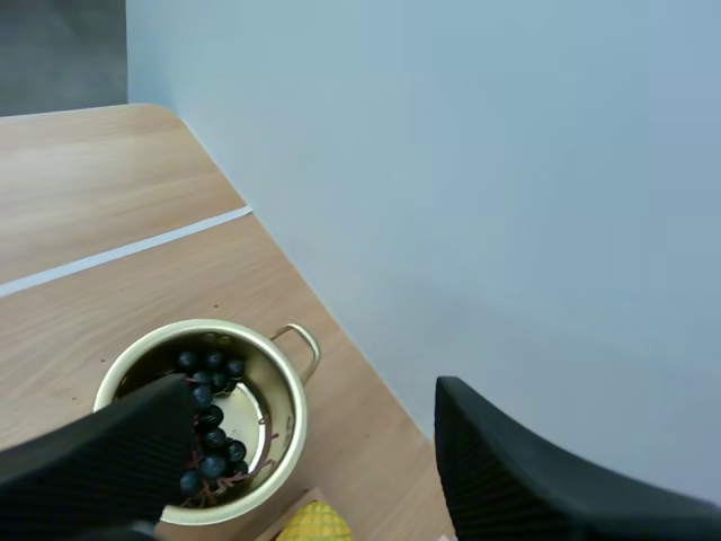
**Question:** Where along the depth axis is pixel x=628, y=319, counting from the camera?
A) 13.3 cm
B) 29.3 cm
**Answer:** B

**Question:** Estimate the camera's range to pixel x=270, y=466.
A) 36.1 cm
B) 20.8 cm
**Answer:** A

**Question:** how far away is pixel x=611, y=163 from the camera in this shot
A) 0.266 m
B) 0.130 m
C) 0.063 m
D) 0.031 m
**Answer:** A

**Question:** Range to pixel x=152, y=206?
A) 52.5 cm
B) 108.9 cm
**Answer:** A

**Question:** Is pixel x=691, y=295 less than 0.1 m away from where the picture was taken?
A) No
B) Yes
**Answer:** A

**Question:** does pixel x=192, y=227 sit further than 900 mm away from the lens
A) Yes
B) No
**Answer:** B

